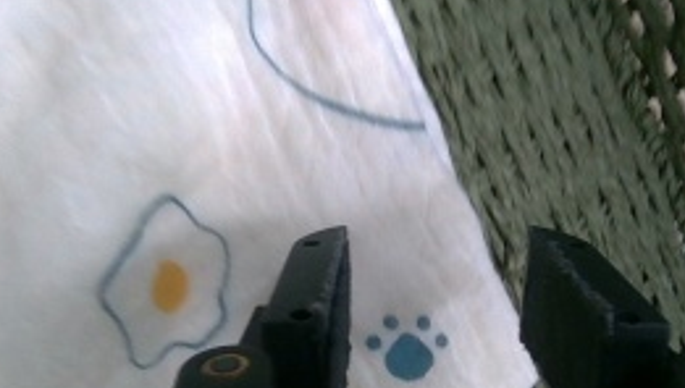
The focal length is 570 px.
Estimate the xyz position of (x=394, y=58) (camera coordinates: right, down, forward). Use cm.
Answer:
(1.3, -3.3, 14.4)

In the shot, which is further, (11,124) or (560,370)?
(11,124)

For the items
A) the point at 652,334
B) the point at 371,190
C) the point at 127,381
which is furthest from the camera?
the point at 371,190

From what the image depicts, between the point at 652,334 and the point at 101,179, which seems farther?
the point at 101,179

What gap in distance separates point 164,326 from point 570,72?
126 mm

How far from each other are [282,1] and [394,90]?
34mm

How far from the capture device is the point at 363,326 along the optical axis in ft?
0.458

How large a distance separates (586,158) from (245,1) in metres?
0.100

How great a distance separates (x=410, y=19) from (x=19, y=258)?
10.4 cm

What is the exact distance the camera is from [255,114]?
0.135 meters

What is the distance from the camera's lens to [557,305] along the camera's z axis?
0.086 meters

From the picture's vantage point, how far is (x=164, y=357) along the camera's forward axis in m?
0.128

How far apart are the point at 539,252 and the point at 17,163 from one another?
4.10 inches

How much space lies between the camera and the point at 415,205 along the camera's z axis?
0.145 m

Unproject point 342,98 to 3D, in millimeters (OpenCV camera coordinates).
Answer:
(0, -23, 140)

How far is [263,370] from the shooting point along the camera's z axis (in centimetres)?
6.9

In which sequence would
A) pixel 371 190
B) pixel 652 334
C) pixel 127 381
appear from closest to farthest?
pixel 652 334 → pixel 127 381 → pixel 371 190

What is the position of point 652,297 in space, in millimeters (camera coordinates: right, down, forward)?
(94, 31, 164)

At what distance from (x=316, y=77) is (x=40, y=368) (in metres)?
0.087

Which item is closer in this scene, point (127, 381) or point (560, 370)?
point (560, 370)

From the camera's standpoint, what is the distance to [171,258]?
0.424 feet

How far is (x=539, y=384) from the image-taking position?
0.151m

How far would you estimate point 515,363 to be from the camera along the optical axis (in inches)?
5.87
